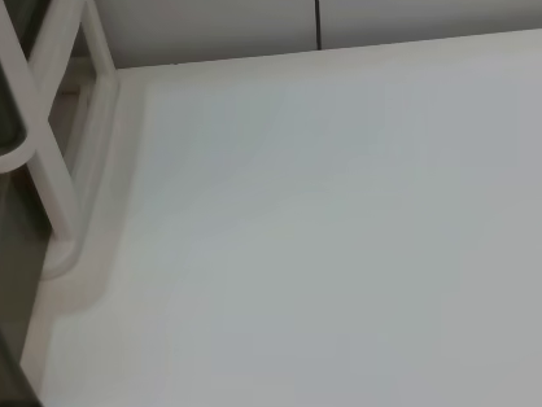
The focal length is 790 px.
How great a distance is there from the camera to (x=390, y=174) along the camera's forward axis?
56.0 cm

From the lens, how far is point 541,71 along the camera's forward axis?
25.07 inches

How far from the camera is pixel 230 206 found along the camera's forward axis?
0.548 meters

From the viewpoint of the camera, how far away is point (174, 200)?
0.557 metres

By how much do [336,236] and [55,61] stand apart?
0.209 m

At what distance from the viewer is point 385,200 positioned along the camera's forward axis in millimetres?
541

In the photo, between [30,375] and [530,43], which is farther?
[530,43]

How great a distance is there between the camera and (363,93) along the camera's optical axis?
0.633 metres

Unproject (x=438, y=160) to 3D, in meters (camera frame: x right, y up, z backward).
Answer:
(0.121, 0.031, -0.568)

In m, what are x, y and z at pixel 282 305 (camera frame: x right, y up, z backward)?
(0.007, -0.062, -0.482)

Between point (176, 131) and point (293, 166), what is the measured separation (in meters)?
0.102

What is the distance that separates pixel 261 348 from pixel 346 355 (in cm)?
5.0

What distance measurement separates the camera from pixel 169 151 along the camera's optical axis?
598 millimetres

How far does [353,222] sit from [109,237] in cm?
16.4

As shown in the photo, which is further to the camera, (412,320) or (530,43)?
(530,43)

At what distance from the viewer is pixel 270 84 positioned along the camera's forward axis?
65.3cm

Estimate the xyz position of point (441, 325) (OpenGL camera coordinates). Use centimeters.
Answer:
(10.0, -7.2, -46.1)

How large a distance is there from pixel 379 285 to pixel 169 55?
329mm

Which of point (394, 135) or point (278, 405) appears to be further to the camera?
point (394, 135)

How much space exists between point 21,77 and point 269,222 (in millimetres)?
184

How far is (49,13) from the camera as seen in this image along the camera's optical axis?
53.3 centimetres
